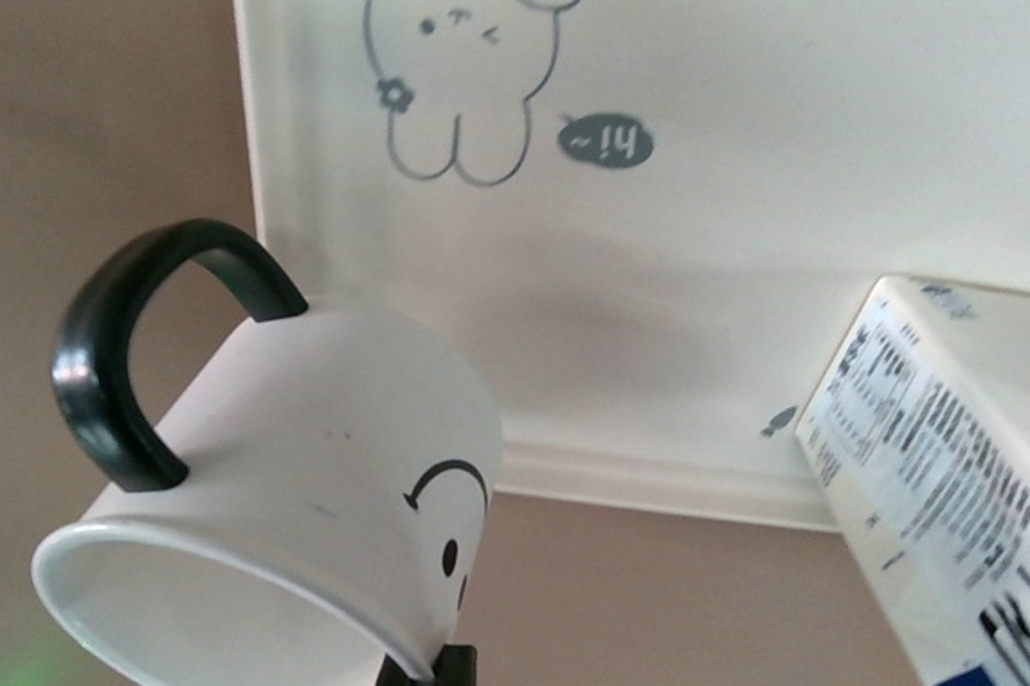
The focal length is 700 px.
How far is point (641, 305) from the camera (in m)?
0.244
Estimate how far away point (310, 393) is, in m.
0.150
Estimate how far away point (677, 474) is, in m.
0.294
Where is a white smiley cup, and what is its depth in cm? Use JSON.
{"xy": [280, 539], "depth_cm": 12.6}
